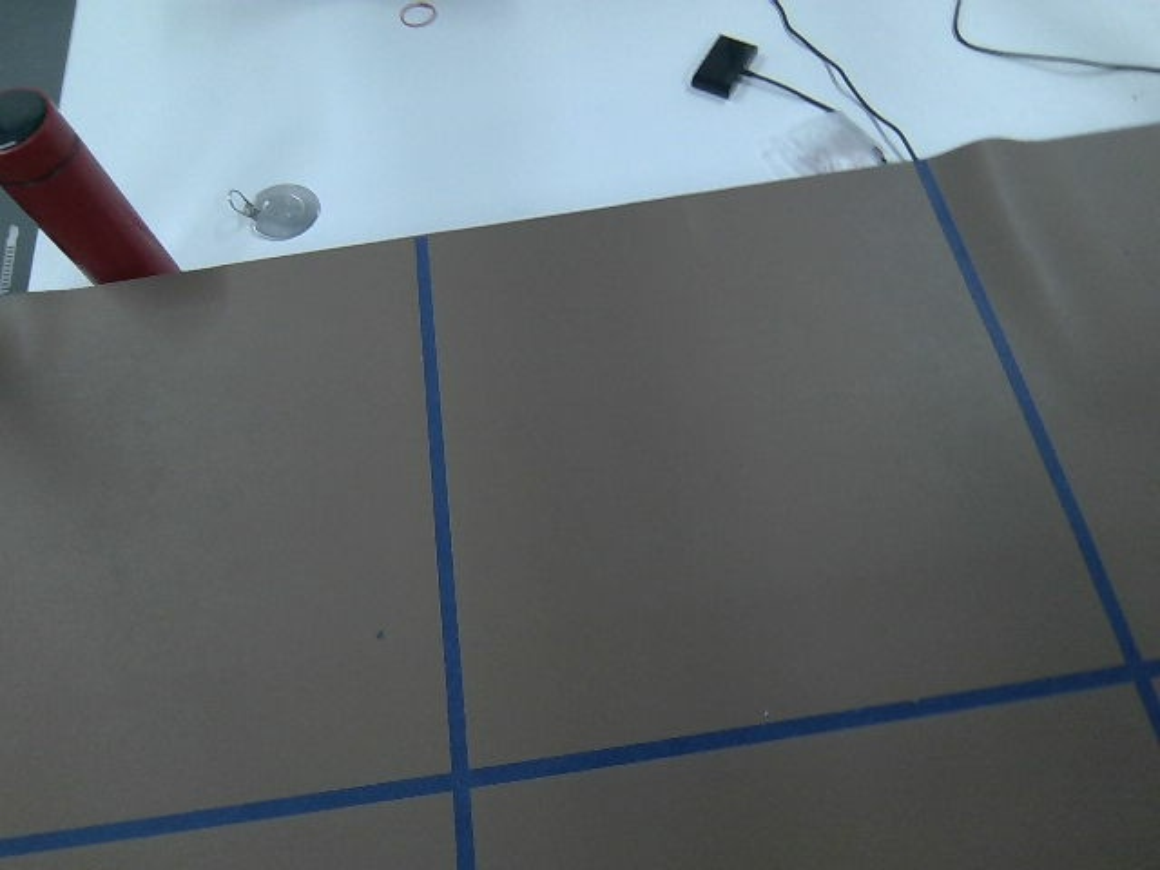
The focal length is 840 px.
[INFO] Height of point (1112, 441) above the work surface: 0 millimetres
